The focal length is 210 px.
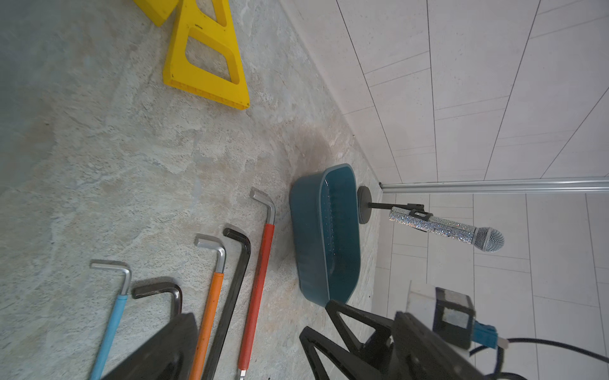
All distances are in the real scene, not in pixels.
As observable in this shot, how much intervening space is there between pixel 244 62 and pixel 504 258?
88.2 centimetres

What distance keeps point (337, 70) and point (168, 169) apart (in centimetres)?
39.9

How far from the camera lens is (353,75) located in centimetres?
45.5

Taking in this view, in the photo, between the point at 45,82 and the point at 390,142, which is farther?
the point at 390,142

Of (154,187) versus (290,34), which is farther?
(290,34)

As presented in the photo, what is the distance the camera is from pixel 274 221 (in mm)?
329

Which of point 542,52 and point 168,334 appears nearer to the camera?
point 168,334

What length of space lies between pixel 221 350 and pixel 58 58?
28.9cm

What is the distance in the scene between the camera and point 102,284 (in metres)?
0.16

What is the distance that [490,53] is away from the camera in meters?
0.36

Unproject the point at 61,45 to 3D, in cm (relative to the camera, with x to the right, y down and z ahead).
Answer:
(-15.9, -9.9, 14.5)

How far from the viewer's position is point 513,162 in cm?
60.2

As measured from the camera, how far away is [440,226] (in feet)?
1.62

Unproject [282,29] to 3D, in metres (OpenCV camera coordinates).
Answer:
(-0.022, -0.253, 0.338)

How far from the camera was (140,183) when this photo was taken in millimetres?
183

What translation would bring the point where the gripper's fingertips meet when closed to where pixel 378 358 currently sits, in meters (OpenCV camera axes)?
(0.080, 0.094, 0.110)

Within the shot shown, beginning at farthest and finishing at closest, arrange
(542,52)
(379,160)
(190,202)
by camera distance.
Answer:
(379,160) → (542,52) → (190,202)

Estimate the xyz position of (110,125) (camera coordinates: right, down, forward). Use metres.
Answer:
(-0.145, -0.054, 0.166)

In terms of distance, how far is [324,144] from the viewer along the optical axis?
0.46 metres

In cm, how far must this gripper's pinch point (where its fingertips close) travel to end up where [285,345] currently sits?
31.3

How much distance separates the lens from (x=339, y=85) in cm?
48.6

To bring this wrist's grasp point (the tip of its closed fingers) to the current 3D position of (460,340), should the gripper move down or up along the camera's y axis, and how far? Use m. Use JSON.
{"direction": "down", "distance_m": 0.061}

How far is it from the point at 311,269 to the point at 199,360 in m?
0.19

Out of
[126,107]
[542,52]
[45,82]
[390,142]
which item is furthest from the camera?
[390,142]

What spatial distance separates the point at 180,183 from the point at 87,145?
0.234 feet

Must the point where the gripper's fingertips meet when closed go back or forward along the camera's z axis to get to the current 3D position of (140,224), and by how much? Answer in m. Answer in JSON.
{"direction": "forward", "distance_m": 0.088}

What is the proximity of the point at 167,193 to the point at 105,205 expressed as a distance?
0.05 meters
